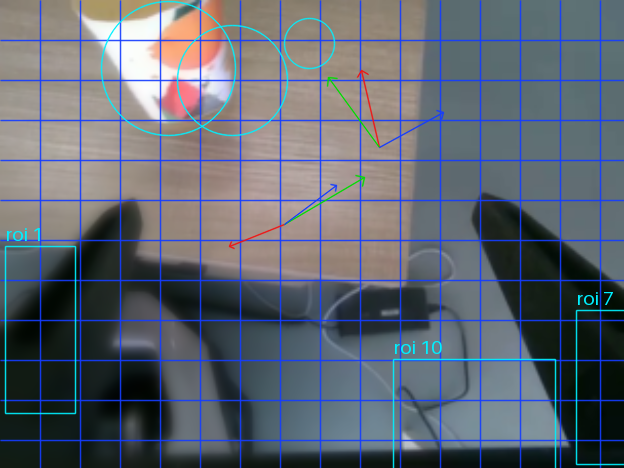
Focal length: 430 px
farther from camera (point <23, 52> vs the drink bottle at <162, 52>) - point <23, 52>
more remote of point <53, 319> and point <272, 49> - point <272, 49>
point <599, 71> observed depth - 1.128 m
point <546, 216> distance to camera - 1.054 m
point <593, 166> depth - 1.079 m
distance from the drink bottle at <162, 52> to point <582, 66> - 1.242 m
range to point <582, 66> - 1.126 m
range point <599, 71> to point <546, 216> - 0.406 m
